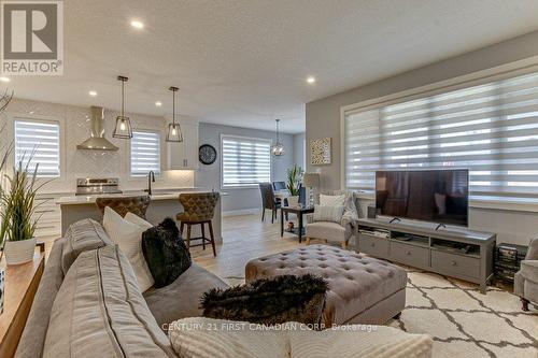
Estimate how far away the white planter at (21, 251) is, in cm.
160.8
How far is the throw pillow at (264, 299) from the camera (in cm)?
77.8
